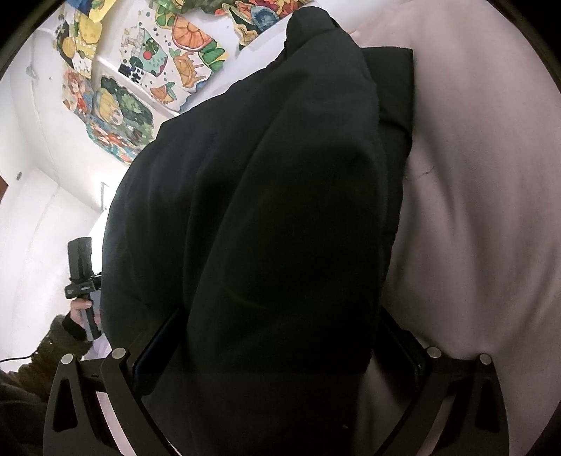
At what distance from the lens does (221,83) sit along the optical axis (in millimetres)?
388

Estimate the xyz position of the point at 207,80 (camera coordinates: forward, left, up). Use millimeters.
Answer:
(378, 161, 380)

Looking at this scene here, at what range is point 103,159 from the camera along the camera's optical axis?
2.608 ft

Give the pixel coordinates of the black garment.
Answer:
(280, 210)

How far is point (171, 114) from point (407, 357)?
695 mm

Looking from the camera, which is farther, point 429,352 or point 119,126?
point 119,126

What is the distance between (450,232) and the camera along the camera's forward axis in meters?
0.061

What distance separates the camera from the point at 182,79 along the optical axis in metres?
0.375

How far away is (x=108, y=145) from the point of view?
670 millimetres

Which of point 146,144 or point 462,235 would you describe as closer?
point 462,235

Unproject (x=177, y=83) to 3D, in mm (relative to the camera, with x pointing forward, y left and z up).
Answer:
(385, 246, 396)

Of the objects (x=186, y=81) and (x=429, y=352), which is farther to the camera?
(x=186, y=81)

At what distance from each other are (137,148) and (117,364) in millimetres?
885

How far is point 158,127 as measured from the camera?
550 millimetres

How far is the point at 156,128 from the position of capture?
0.554 m

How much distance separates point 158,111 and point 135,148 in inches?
11.03

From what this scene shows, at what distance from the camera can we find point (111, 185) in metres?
1.052

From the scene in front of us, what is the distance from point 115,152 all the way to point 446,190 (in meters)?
1.112
